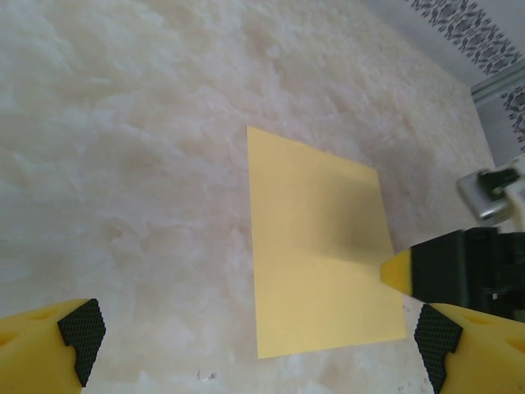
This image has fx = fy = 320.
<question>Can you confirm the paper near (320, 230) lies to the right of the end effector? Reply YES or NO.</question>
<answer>YES</answer>
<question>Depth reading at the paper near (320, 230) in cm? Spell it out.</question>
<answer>thirty centimetres</answer>
